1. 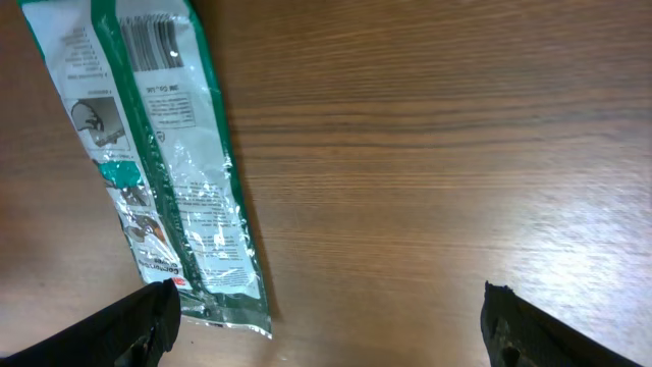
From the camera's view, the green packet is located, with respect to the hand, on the left.
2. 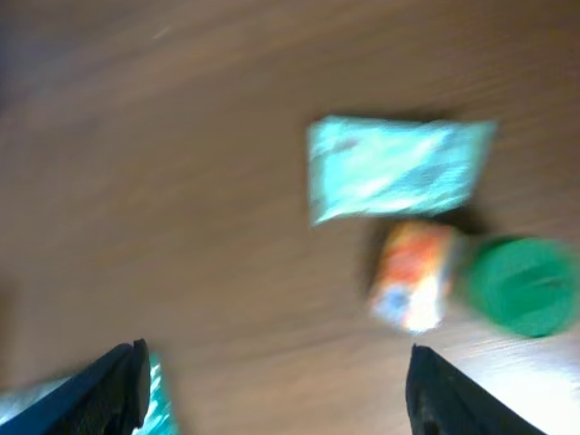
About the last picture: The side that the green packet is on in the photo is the right.
